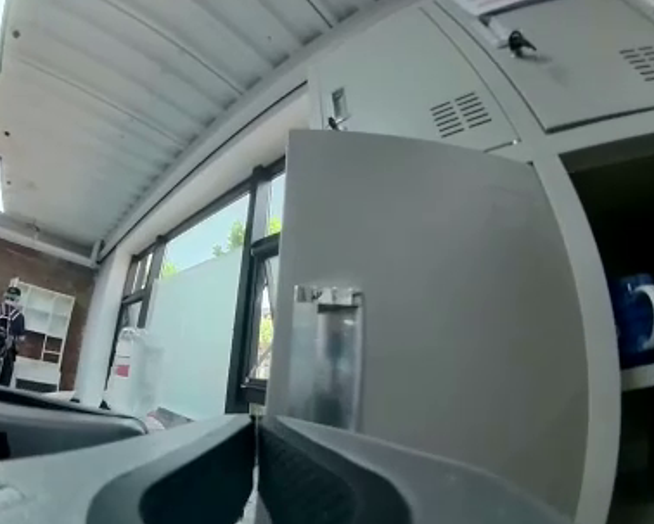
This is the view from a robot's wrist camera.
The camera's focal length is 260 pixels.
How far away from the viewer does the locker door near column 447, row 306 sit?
0.2 m
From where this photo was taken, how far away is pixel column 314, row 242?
0.2 m
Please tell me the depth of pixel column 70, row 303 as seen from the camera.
2.8 m
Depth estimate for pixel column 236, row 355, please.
1.4 m
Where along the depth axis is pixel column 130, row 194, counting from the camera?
2.5 m
